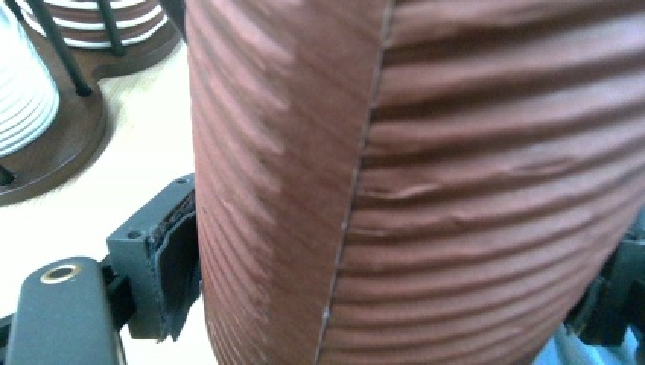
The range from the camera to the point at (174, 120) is 217 mm.
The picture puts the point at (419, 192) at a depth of 44 mm.
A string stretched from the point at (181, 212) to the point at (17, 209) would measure 155 mm.
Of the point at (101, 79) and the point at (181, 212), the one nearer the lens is the point at (181, 212).
